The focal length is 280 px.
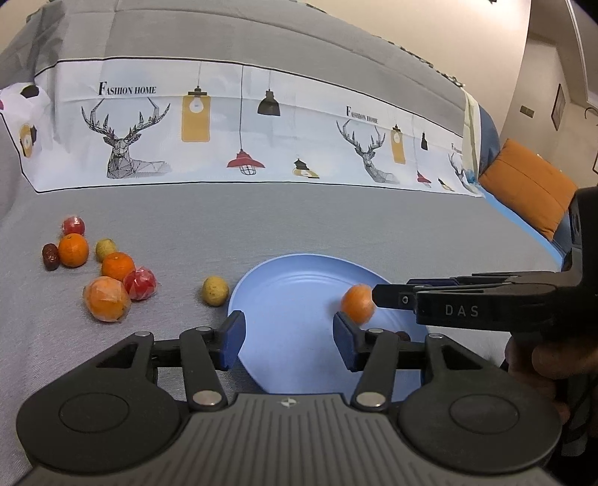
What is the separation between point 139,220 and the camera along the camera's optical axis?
0.33m

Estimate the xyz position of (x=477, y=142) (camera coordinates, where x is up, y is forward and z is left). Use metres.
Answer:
(0.539, 1.103, -0.935)

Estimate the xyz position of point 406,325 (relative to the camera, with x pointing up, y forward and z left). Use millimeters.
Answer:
(-82, 276, -123)

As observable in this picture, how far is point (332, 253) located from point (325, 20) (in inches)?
26.08

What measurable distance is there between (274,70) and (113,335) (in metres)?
0.63

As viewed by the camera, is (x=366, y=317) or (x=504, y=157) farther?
(x=504, y=157)

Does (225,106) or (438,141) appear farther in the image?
(438,141)

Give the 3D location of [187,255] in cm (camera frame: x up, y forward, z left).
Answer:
(-0.7, 30.3, 11.8)

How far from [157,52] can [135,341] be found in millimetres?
602

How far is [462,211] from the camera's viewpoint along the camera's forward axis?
73.5 cm

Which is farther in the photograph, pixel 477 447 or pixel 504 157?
pixel 504 157

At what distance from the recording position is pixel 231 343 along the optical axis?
0.11 metres

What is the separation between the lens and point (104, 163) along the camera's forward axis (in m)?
0.41

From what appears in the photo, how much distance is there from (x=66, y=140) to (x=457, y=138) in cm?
136.0

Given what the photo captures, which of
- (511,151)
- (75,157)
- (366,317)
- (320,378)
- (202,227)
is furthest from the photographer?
(511,151)

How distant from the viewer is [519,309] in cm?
10.3

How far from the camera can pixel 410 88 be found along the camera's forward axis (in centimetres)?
78.6

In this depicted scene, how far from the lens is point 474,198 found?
0.95 metres

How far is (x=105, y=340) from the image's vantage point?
0.18 metres

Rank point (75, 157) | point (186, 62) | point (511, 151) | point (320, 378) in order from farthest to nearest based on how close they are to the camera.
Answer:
point (511, 151)
point (186, 62)
point (75, 157)
point (320, 378)

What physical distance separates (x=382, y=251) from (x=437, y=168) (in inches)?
28.58

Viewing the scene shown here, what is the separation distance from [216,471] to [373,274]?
29.7cm

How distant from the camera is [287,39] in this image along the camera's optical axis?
54.6cm
